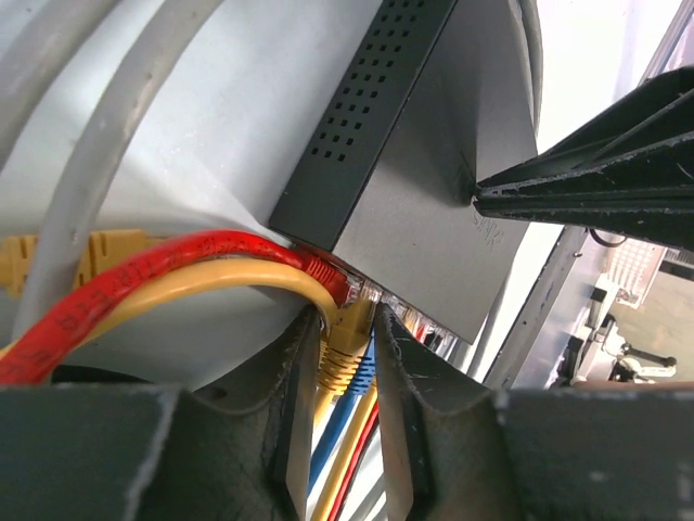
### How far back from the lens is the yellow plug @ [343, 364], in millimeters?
139

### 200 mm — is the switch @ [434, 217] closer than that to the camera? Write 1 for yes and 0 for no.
1

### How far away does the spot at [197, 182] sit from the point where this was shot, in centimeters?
9.9

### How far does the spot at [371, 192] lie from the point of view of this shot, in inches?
4.4

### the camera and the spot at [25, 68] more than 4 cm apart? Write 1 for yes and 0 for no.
1

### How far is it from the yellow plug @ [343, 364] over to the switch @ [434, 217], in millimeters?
58

